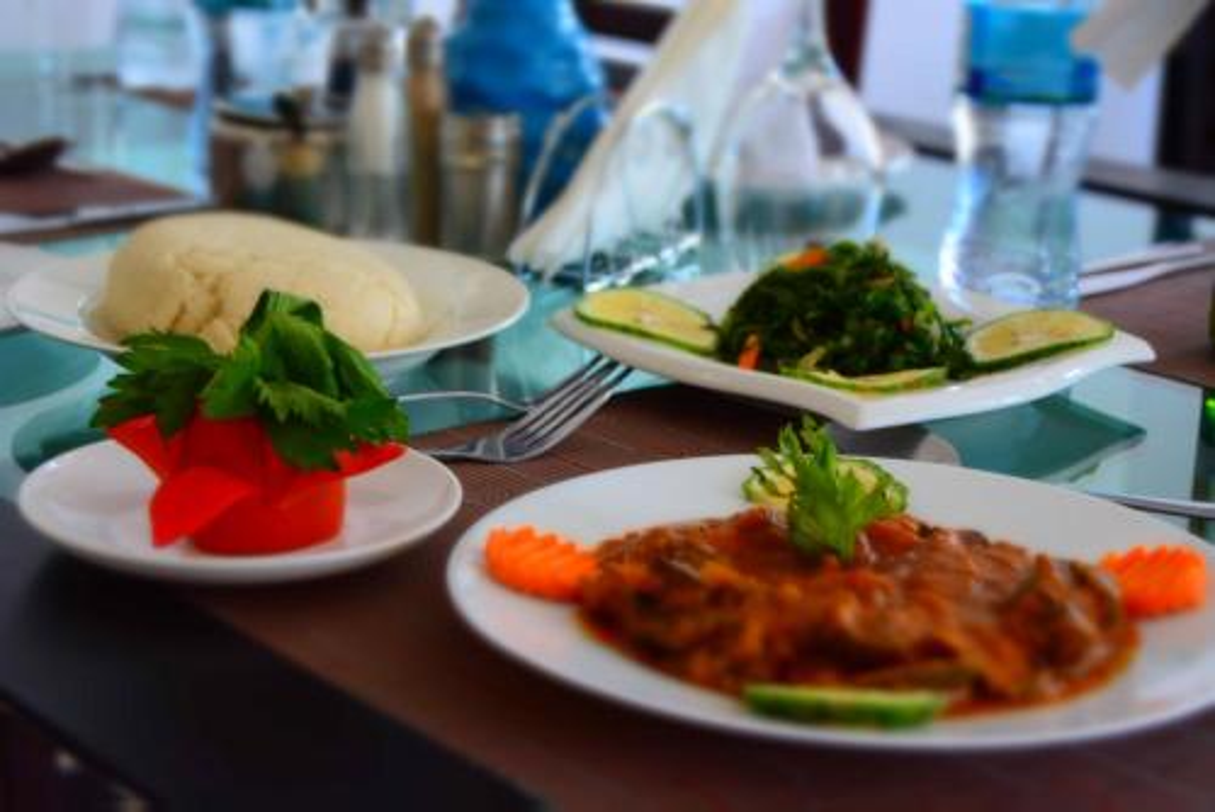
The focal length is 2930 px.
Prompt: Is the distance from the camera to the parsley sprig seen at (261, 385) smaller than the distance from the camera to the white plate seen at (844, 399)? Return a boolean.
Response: true

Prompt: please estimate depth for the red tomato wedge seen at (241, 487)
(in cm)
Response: 96.5

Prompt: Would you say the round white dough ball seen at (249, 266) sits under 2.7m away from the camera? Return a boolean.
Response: true

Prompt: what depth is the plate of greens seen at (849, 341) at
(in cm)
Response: 123.6

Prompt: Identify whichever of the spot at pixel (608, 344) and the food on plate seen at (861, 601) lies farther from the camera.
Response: spot at pixel (608, 344)

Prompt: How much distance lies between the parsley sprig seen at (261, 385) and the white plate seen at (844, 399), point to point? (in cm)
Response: 26.5

